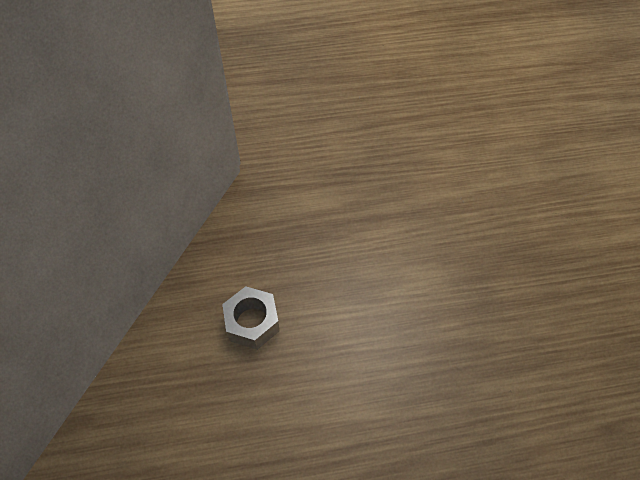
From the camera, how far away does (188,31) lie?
0.876ft

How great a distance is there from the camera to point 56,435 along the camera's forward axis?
291mm

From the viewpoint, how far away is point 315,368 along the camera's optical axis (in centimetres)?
31.3

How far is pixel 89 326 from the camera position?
0.928 feet

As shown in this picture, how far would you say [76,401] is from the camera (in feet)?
0.98

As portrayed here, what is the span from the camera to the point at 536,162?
40.4 centimetres

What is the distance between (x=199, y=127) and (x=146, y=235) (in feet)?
0.24

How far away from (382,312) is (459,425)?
0.269 feet

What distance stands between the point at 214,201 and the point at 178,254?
0.05 m

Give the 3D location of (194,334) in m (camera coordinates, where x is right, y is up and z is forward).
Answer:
(-0.080, -0.060, 0.324)

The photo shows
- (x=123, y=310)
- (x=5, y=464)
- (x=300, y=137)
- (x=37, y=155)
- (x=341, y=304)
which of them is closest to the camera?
(x=37, y=155)

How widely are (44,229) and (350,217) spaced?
208 mm

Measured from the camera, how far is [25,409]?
0.845ft

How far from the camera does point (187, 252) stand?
1.167 ft

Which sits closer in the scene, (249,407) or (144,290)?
(249,407)

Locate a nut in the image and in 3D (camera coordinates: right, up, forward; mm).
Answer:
(247, 303), at (-47, -41, 326)

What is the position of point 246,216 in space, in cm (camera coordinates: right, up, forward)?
(-5.4, 1.7, 37.3)

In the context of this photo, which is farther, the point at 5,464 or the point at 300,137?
the point at 300,137
